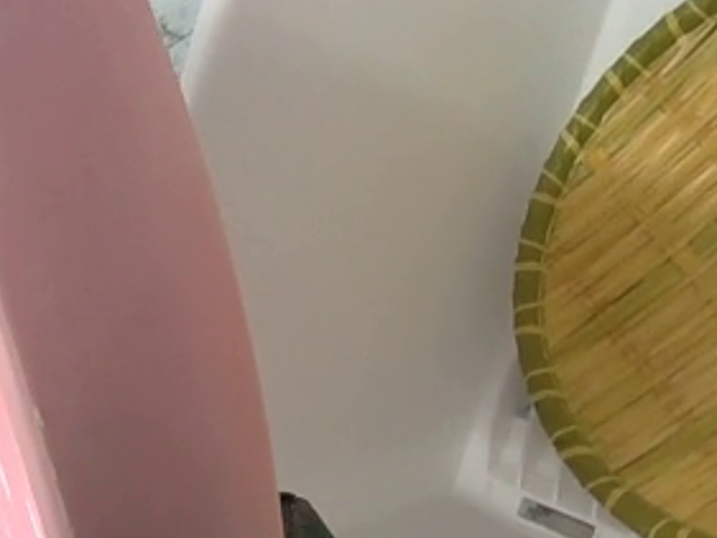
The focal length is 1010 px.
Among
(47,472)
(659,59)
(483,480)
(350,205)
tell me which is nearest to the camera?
(47,472)

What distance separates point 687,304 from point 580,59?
10.2cm

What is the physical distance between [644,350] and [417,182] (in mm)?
85

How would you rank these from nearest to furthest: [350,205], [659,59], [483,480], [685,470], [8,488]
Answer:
1. [8,488]
2. [685,470]
3. [350,205]
4. [659,59]
5. [483,480]

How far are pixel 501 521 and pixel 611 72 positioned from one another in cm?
15.0

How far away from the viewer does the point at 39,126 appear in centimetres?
6.9

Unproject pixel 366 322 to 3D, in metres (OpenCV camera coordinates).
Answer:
(0.002, 0.017, 0.319)

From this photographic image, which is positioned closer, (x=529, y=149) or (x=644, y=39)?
(x=644, y=39)

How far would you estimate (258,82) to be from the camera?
0.281 metres

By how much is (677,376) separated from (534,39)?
121mm

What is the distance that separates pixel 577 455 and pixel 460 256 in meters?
0.077

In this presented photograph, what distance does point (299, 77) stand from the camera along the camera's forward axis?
28.9 centimetres

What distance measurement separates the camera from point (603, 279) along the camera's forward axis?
0.320 metres

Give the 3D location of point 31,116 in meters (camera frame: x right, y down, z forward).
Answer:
(-0.023, -0.011, 0.069)

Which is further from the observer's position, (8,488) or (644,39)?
(644,39)

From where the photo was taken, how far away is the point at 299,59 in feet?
0.946

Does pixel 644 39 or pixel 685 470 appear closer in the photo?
pixel 685 470

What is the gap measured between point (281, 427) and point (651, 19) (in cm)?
18.3

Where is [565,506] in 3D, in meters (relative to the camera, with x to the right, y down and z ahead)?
(0.067, 0.077, 0.329)

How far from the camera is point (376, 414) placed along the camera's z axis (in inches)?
12.91

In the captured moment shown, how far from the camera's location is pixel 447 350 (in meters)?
0.345

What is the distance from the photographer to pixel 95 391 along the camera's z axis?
0.069 meters

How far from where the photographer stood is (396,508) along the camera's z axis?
1.120 feet
